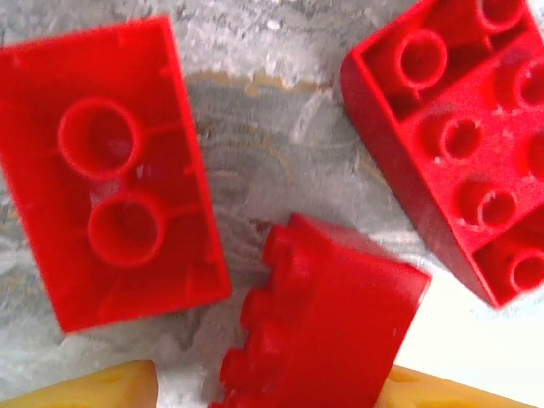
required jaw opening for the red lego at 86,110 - 1.3in
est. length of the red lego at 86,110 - 2.0in
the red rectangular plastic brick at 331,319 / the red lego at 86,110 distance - 2.2in
